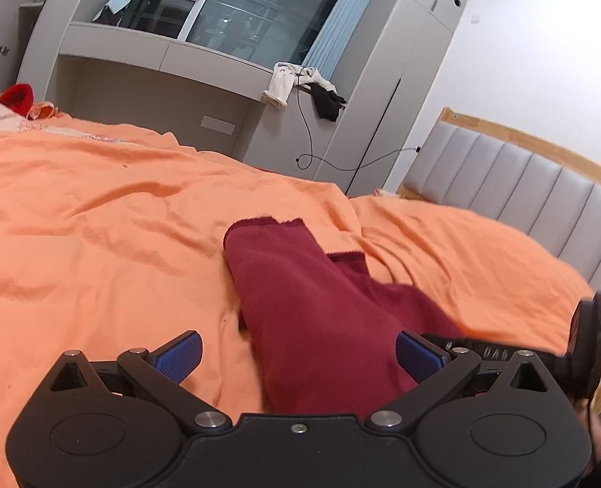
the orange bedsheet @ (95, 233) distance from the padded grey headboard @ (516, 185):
1313 mm.
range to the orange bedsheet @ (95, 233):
244 mm.
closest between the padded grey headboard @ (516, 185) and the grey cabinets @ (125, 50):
The padded grey headboard.
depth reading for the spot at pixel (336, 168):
1926 mm.
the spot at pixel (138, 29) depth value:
1625 mm.
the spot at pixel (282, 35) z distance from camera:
2106 mm.
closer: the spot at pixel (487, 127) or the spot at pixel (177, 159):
The spot at pixel (177, 159).
